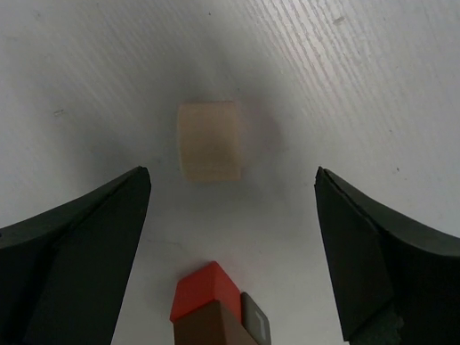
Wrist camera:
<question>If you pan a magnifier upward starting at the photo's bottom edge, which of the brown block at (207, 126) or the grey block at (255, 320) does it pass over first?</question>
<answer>The grey block.</answer>
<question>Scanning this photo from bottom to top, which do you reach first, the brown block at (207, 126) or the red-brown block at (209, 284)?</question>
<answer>The red-brown block.</answer>
